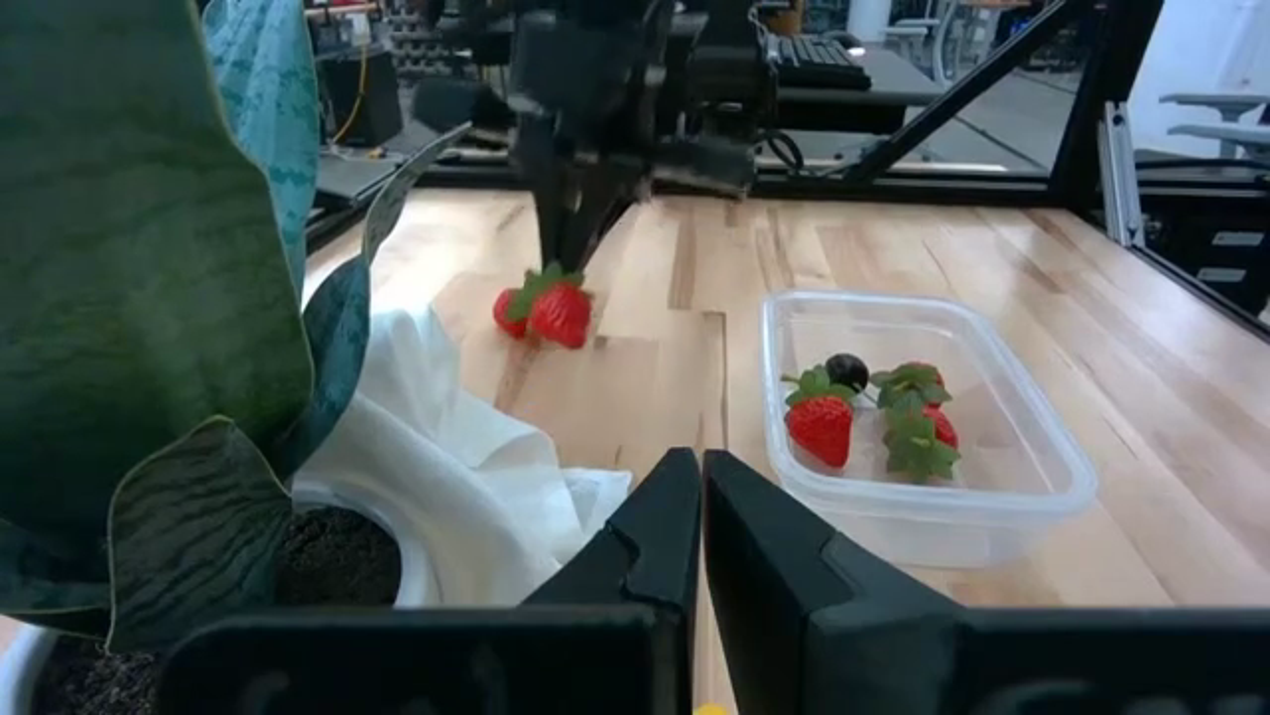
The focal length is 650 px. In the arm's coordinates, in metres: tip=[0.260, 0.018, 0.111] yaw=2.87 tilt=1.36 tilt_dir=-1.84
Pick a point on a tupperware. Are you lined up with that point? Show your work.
Tupperware: at (1016, 461)
Spot straight below the gripper: below the image
Gap right in the image ≈ 0.167 m
Gap up in the image ≈ 0.149 m
Image right, in the arm's axes = (cos(yaw), sin(yaw)) = (cos(2.87), sin(2.87)) = (-0.963, 0.268)
Image up, in the arm's axes = (-sin(yaw), cos(yaw)) = (-0.268, -0.963)
Move = gap right × image right + gap up × image up = 0.167 × (-0.963, 0.268) + 0.149 × (-0.268, -0.963) = (-0.201, -0.099) m
New position = tip + move = (0.260, 0.018) + (-0.201, -0.099) = (0.059, -0.081) m
Length of the move = √((-0.201)² + (-0.099)²) = 0.224 m
Lined up (within 0.02 m)? 0.224 ≥ 0.02, so no
